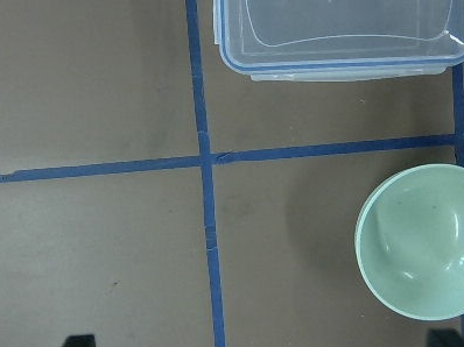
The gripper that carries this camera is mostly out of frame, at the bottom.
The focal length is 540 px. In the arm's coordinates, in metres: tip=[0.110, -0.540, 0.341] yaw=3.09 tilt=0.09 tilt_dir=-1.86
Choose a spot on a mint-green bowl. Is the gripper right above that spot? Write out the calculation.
Mint-green bowl: at (434, 229)
Going straight down, the gripper lands at: (225, 203)
Gap right in the image ~ 0.193 m
Gap up in the image ~ -0.030 m
Image right, in the arm's axes = (cos(yaw), sin(yaw)) = (cos(3.09), sin(3.09)) = (-0.999, 0.052)
Image up, in the arm's axes = (-sin(yaw), cos(yaw)) = (-0.052, -0.999)
Move = gap right * image right + gap up * image up = 0.193 * (-0.999, 0.052) + (-0.030) * (-0.052, -0.999) = (-0.191, 0.040) m
Goal = tip + move = (0.110, -0.540) + (-0.191, 0.040) = (-0.081, -0.500) m
Distance to move = sqrt((-0.191)**2 + 0.040**2) = 0.195 m
Lined up (within 0.02 m)? 0.195 >= 0.02, so no
